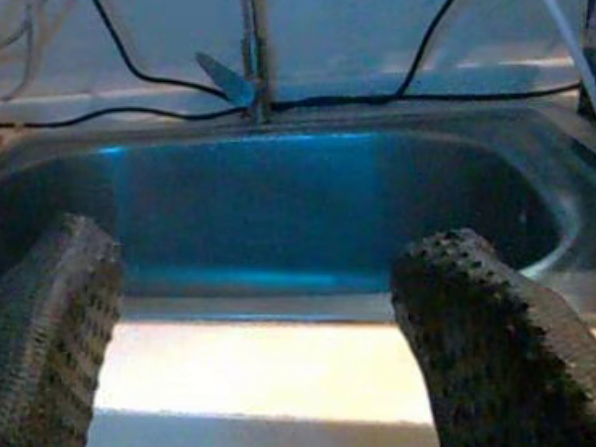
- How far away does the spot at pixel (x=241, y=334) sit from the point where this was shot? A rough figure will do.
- I'd estimate 285 mm.
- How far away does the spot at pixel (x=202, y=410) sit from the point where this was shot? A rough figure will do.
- I'd estimate 238 mm.
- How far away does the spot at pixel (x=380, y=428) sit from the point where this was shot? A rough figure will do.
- I'd estimate 229 mm.
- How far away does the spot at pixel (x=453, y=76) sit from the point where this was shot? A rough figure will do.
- I'd estimate 699 mm.
